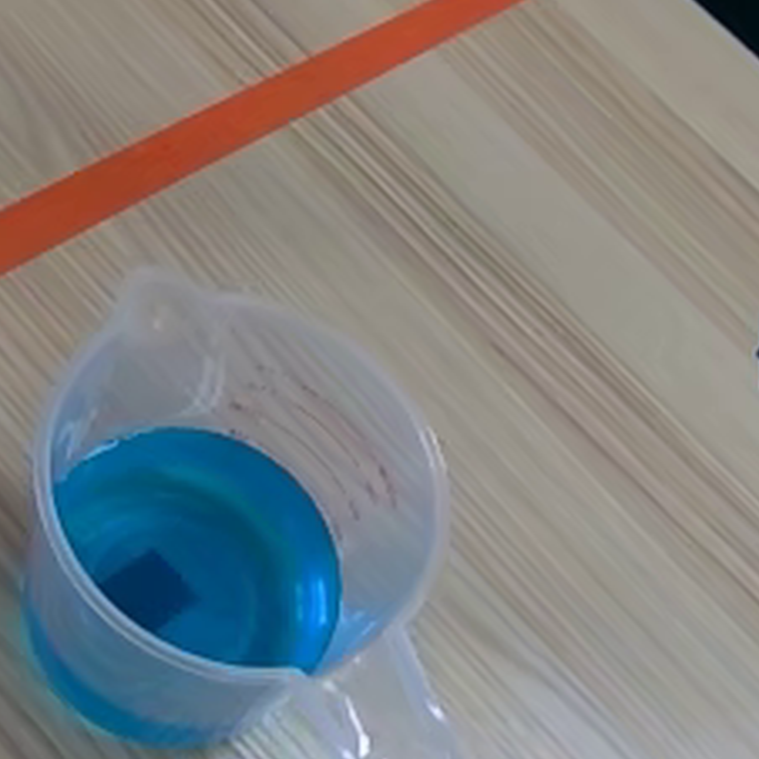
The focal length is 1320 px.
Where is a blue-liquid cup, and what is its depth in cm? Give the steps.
Position in the image: (226, 387)
Edge pixels: (120, 735), (434, 442)
Size in the image = √((434 − 120)² + (735 − 442)²) = 429 px
Real size ≈ 10.8 cm
Depth = focal length × real size / size in the image = 1320 × 10.8 / 429 = 33.2 cm
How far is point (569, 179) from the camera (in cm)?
51.1
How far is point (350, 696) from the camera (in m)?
0.278
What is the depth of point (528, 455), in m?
0.430
